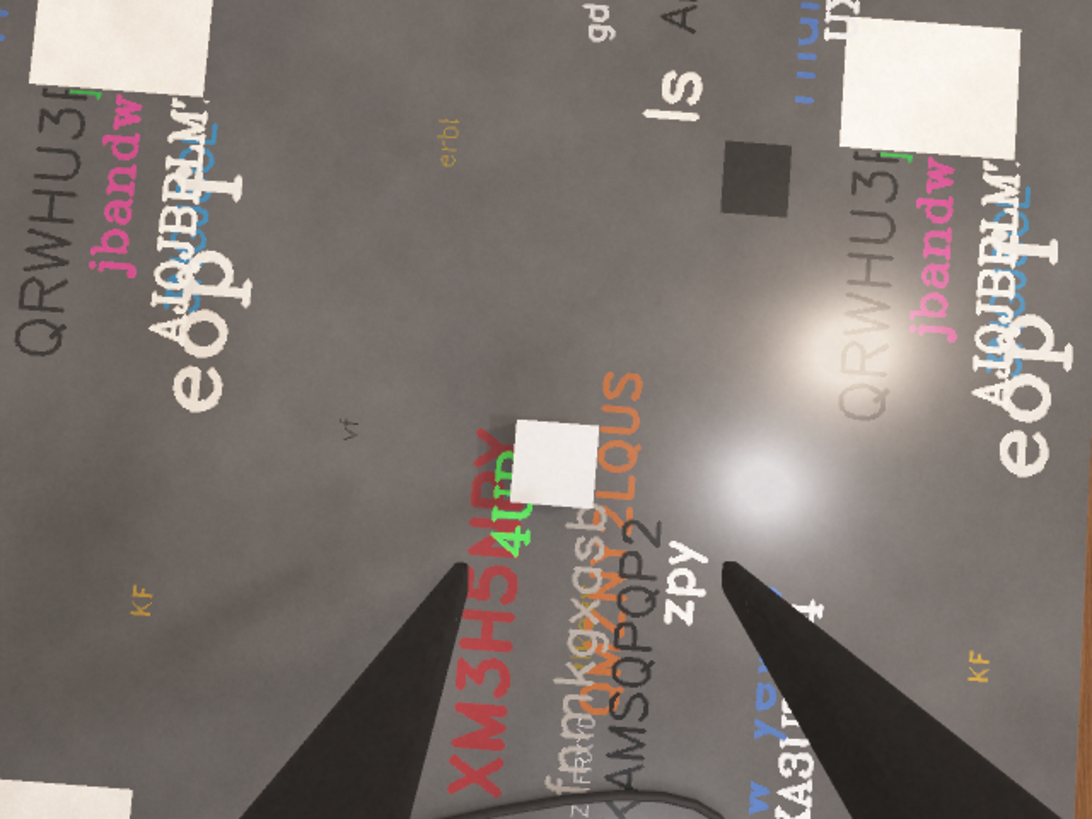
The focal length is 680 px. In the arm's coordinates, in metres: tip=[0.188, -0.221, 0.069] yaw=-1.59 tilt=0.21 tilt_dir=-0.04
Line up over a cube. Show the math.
Cube: pixel (555, 464)
Spot straight below the gripper: (571, 509)
Offset right in the picture ~ -0.006 m
Offset up in the picture ~ 0.019 m
Picture right, in the arm's axes = (cos(yaw), sin(yaw)) = (cos(-1.59), sin(-1.59)) = (-0.019, -1.000)
Picture up, in the arm's axes = (-sin(yaw), cos(yaw)) = (1.000, -0.019)
Move = offset right * picture right + offset up * picture up = -0.006 * (-0.019, -1.000) + 0.019 * (1.000, -0.019) = (0.019, 0.006) m
Target = tip + move = (0.188, -0.221) + (0.019, 0.006) = (0.207, -0.215) m
Distance to move = sqrt(0.019**2 + 0.006**2) = 0.01992 m
Lined up before moving (within 0.02 m)? 0.01992 < 0.02, so yes
